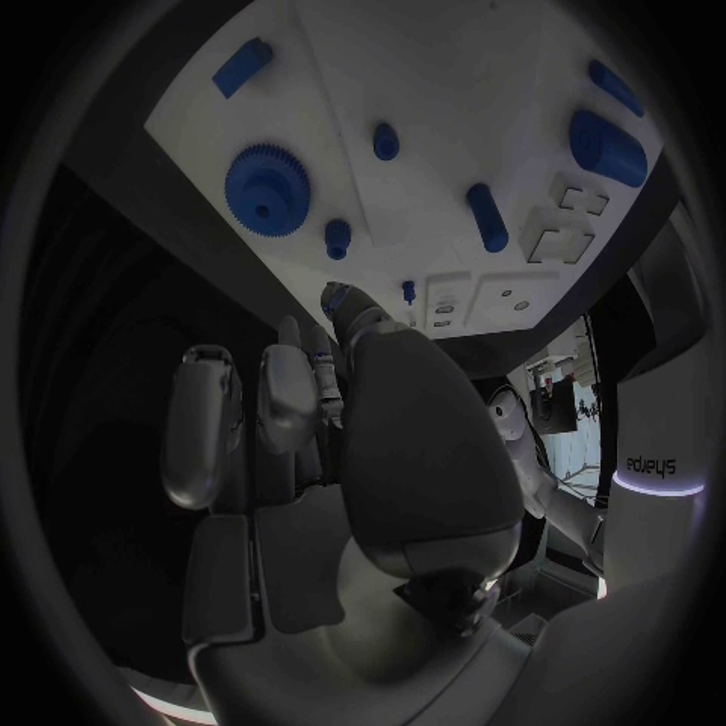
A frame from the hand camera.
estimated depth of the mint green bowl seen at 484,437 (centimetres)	not in the image
distant one of the surface at 223,245, the surface at 389,192	surface at 223,245
gear pixel	268,186
